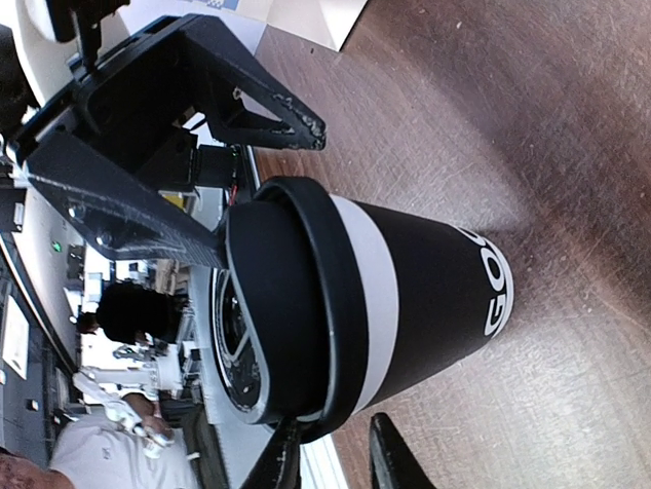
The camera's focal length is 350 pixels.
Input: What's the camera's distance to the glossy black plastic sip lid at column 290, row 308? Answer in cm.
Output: about 8.5 centimeters
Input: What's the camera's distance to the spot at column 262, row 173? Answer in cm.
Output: about 43.6 centimeters
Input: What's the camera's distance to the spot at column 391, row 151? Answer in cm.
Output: about 22.8 centimeters
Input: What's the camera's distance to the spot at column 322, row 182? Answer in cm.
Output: about 30.5 centimeters
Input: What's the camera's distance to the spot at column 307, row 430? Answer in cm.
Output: about 9.3 centimeters
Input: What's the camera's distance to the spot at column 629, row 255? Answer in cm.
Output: about 10.1 centimeters
